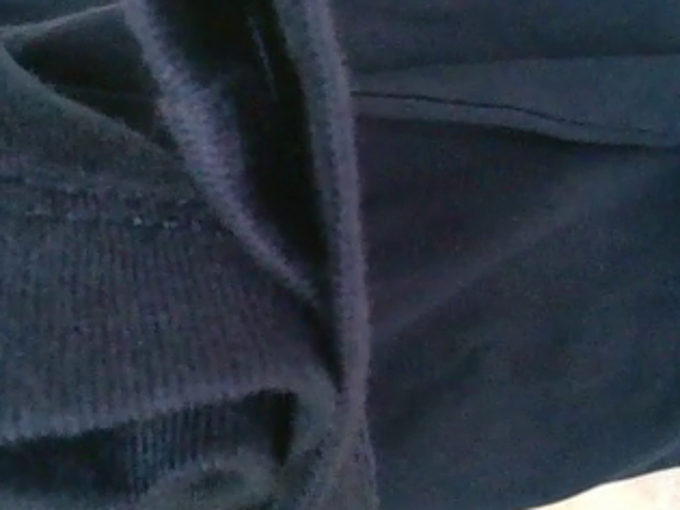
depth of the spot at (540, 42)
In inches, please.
About 9 in.
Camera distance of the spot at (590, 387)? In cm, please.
Close to 25 cm.
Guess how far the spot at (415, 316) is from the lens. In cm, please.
23 cm or so.
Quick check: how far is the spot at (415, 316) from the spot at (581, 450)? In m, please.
Estimated: 0.07 m.
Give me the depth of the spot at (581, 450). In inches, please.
10 in, roughly.
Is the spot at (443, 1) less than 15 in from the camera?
yes
